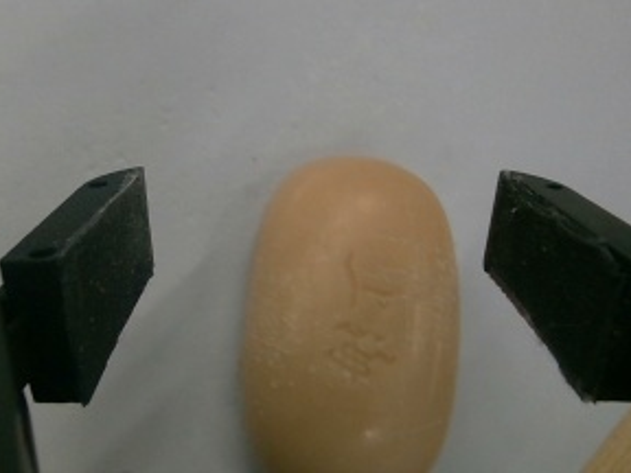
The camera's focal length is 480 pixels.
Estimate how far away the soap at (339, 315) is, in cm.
12.3
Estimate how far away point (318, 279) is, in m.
0.117
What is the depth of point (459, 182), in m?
0.159
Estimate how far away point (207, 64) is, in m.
0.161
